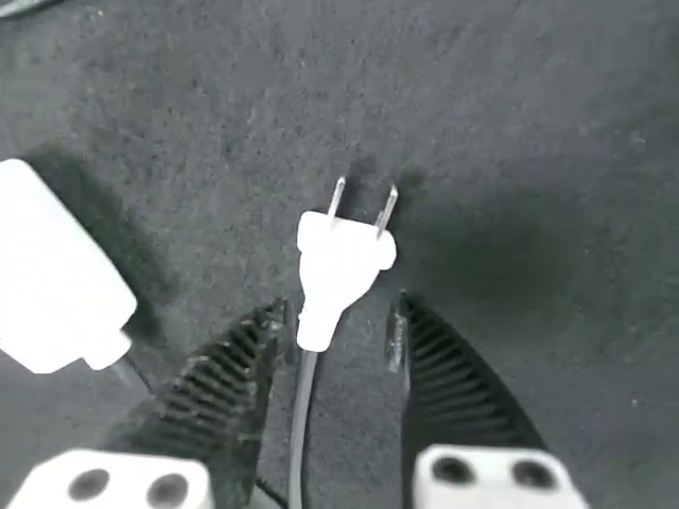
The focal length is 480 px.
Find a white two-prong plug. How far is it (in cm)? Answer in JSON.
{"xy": [345, 251], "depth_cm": 12.1}
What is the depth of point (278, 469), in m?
0.171
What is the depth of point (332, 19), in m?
0.098
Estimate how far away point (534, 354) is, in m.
0.139
